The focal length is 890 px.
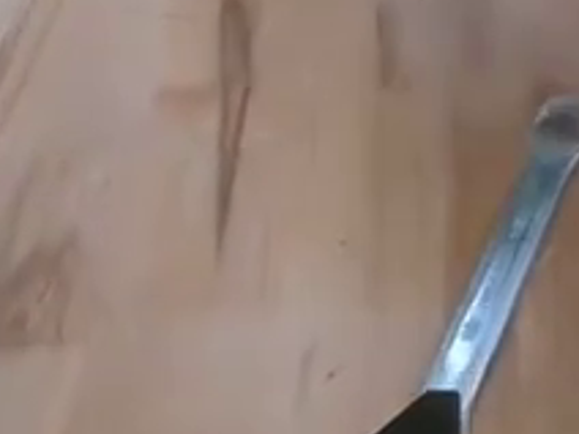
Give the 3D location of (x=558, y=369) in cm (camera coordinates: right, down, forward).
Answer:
(5.3, 3.0, 16.8)

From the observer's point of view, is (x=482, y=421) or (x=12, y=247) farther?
(x=12, y=247)

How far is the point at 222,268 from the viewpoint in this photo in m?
0.20

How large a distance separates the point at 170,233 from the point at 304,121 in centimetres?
4.5

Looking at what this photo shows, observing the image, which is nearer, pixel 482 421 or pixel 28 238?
pixel 482 421

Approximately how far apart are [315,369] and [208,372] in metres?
0.02

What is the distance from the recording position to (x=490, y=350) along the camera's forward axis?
0.570 feet

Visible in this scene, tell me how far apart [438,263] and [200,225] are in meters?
0.06

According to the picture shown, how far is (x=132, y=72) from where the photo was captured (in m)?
0.25

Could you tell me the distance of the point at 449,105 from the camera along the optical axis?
22.3 centimetres

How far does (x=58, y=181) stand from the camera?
22.6 cm

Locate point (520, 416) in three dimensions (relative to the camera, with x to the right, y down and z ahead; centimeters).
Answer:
(4.4, 3.8, 16.3)

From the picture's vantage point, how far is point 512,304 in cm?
18.0

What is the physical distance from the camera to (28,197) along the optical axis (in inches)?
8.83

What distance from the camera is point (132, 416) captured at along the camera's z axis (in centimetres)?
17.9

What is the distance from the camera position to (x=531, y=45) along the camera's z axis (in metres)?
0.23

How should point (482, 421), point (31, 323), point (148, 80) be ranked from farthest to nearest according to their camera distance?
point (148, 80) → point (31, 323) → point (482, 421)

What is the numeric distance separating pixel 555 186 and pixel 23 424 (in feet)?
0.40

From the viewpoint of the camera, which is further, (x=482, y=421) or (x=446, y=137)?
(x=446, y=137)

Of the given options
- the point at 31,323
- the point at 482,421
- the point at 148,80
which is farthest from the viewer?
the point at 148,80

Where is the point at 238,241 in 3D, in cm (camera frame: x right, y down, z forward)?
(-1.0, 0.6, 20.5)

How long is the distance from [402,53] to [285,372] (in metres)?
0.10

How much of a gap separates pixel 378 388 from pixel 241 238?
51mm
